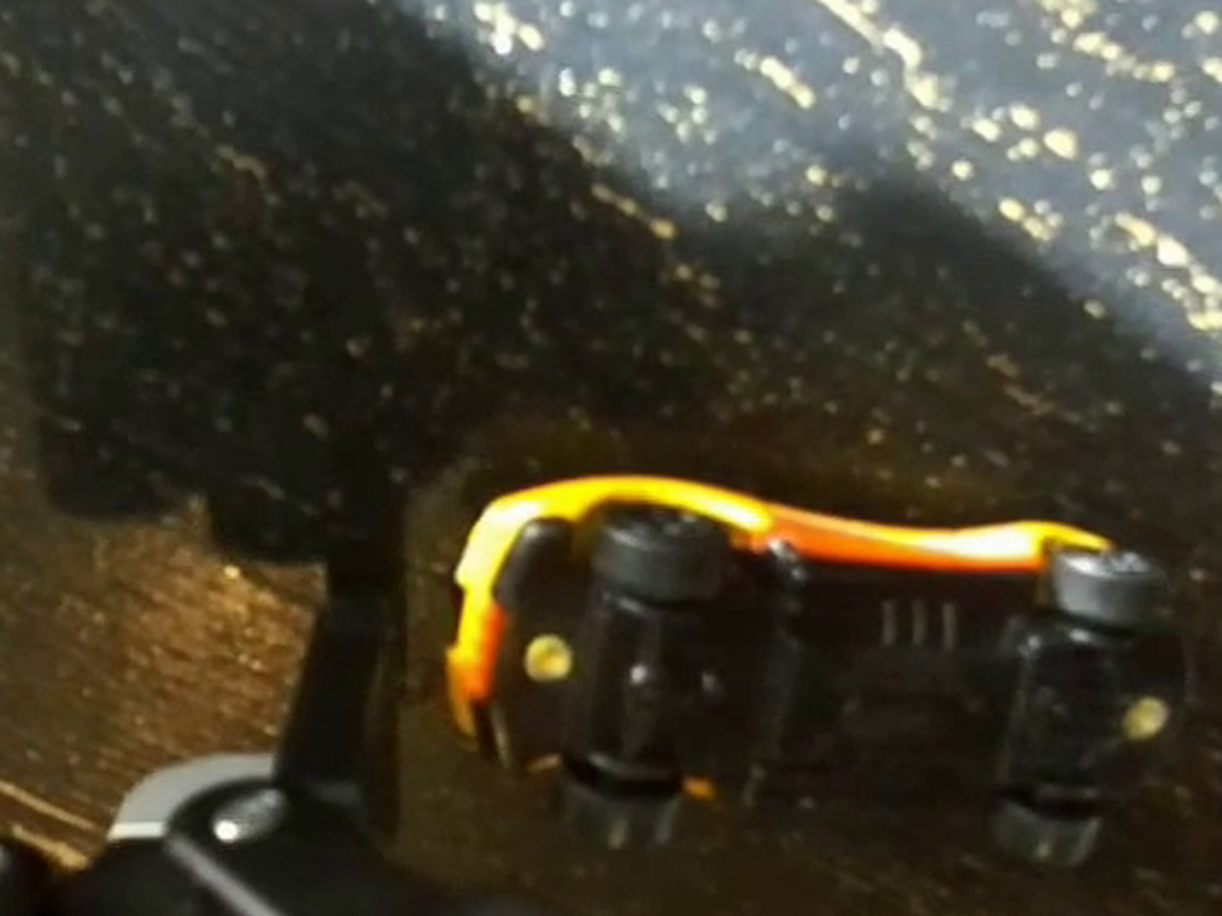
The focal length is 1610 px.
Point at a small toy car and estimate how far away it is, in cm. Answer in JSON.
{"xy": [725, 646], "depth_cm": 14.8}
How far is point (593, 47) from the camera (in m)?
0.14
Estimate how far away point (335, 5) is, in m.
0.14
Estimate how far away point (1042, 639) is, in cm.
15.3
